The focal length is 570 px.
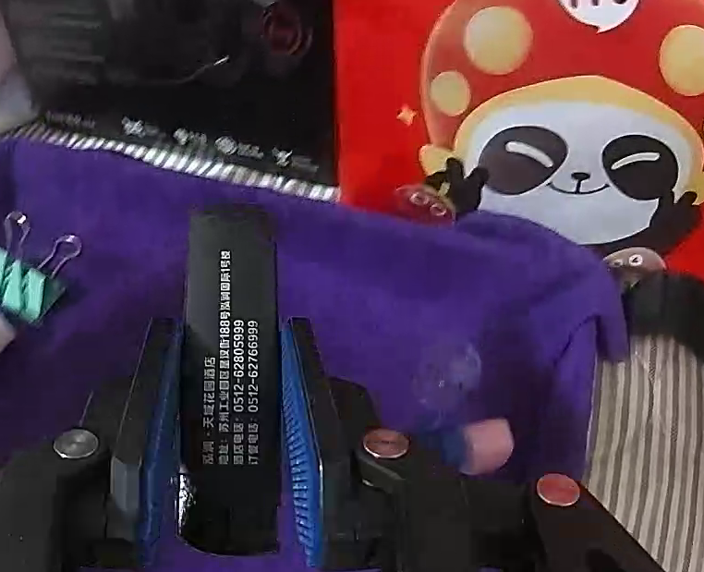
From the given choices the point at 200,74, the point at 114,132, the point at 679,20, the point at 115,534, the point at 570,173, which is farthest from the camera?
the point at 114,132

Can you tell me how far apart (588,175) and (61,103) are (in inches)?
12.27

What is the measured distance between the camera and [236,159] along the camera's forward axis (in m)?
0.32

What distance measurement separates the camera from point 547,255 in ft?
0.81

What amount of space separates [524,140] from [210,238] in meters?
0.16

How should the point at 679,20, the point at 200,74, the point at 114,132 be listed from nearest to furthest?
the point at 679,20 < the point at 200,74 < the point at 114,132

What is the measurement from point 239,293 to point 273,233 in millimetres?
18

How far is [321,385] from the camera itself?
0.10m

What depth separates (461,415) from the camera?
245 millimetres

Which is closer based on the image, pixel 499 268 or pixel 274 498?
pixel 274 498

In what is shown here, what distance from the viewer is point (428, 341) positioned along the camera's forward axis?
263mm

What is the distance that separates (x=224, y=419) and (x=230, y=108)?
21.8 cm

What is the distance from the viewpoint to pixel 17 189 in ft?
0.94

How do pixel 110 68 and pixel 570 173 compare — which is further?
pixel 110 68

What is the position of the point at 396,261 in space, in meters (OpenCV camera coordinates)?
(0.021, -0.011, 0.266)

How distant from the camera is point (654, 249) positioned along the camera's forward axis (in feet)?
0.86

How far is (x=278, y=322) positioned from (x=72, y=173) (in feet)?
0.71

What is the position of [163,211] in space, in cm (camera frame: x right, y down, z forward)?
(-9.8, -3.8, 28.1)

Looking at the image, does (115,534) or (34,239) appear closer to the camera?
(115,534)

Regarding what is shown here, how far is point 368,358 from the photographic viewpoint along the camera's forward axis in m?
0.26

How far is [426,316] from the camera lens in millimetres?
269

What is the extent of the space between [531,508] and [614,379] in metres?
0.21

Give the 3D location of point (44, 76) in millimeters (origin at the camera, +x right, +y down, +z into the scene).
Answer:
(-190, -129, 299)
